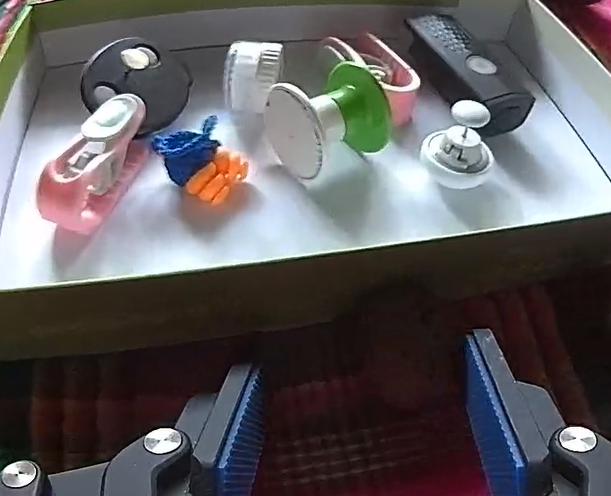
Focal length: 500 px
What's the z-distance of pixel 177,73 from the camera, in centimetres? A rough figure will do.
18

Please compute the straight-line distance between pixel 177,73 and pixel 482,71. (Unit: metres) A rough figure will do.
0.12

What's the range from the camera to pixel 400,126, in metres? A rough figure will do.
0.19

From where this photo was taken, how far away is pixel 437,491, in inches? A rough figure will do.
5

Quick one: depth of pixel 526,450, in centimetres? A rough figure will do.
7

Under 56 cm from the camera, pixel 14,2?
yes

